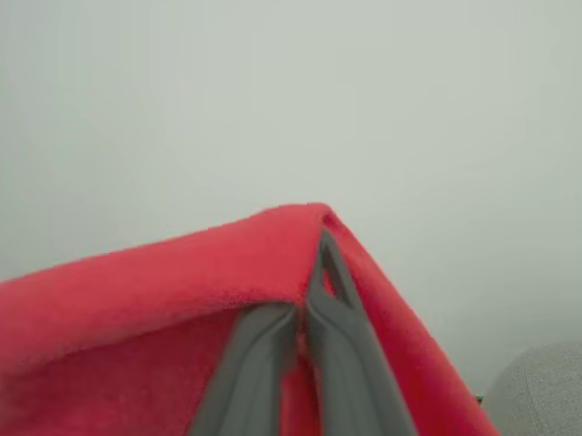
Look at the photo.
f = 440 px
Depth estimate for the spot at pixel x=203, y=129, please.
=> 64.2 centimetres
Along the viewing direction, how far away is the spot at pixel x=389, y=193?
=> 62.3 centimetres
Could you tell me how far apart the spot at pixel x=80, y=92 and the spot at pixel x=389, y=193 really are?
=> 48.3 centimetres
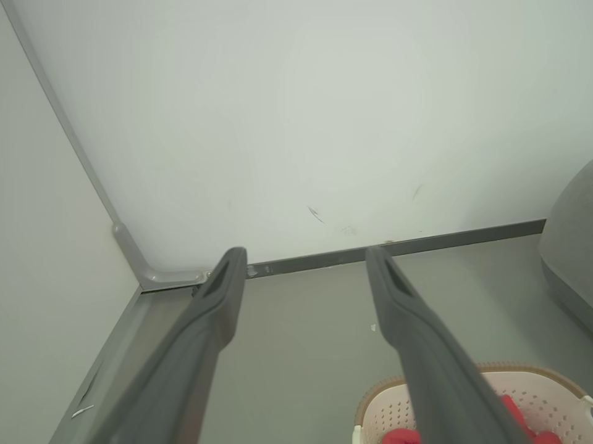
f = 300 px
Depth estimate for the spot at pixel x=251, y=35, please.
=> 55.8 centimetres
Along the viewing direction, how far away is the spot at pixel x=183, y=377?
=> 6.5 centimetres
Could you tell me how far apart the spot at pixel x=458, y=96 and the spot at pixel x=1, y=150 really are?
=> 83.3 centimetres
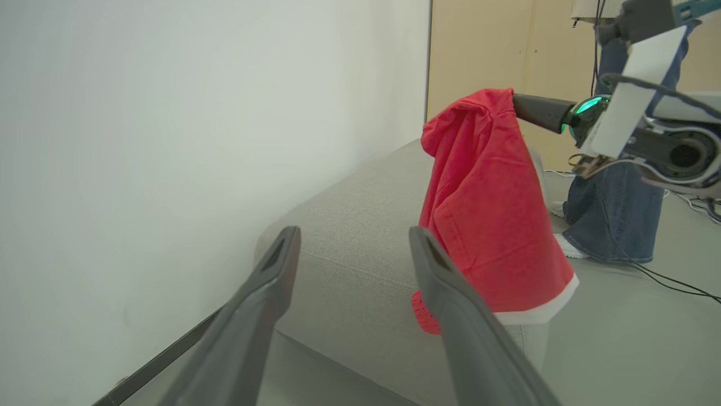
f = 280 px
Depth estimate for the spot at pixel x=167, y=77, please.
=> 55.4 centimetres
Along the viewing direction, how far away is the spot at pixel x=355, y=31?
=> 106.7 centimetres
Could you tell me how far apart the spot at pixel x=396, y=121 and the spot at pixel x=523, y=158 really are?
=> 135.9 centimetres
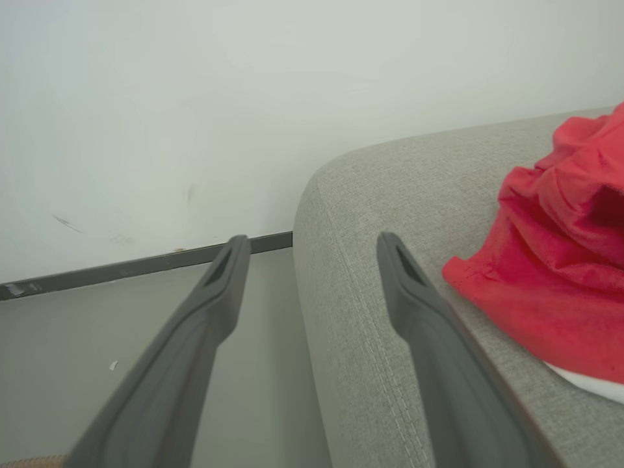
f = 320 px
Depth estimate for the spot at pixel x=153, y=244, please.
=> 68.6 centimetres
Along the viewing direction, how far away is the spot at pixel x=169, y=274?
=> 72.2 centimetres
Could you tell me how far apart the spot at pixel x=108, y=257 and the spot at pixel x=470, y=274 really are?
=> 72.9 centimetres
